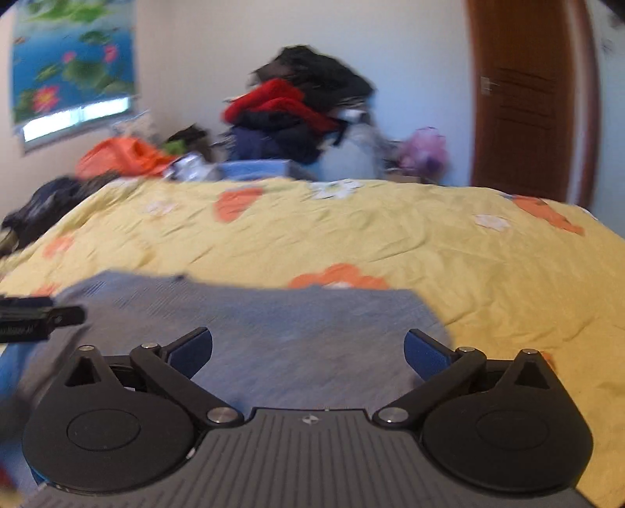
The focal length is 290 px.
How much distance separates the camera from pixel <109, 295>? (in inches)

11.1 inches from the camera.

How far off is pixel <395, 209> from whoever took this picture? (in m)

About 0.452 meters from the camera.

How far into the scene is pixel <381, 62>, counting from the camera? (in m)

The depth is 1.788 meters.

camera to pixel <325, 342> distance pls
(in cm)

It's about 22.1 centimeters away.

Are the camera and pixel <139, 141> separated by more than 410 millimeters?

yes

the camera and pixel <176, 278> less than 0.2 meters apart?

no

